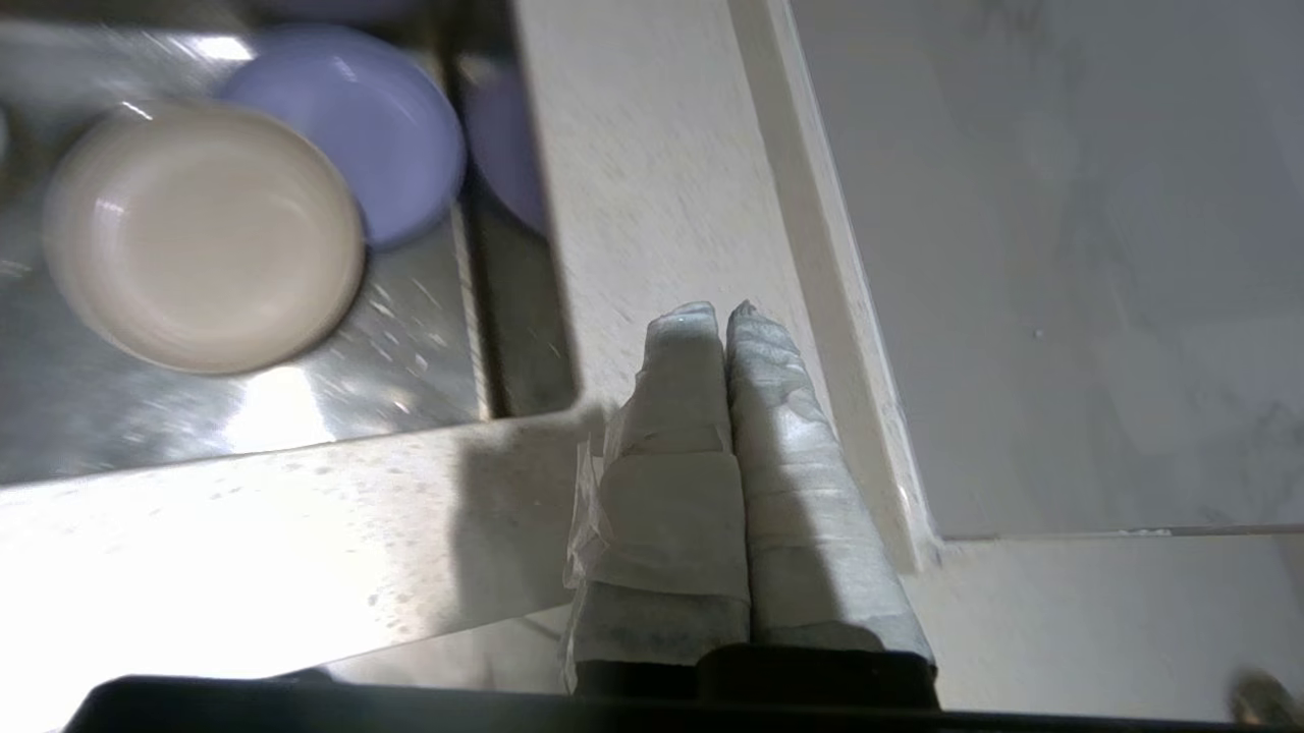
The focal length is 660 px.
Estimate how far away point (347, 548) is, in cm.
31.8
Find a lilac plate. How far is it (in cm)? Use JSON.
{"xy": [328, 79], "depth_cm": 59.2}
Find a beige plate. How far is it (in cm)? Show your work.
Pixel: (206, 230)
Endpoints: (201, 371), (207, 104)
Size in pixels = sqrt((207 - 201)**2 + (371 - 104)**2) = 267 px
True size ~ 21.8 cm
Distance = focal length * true size / size in pixels = 660 * 21.8 / 267 = 53.9 cm
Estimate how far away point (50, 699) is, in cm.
26.5
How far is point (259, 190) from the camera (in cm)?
52.6
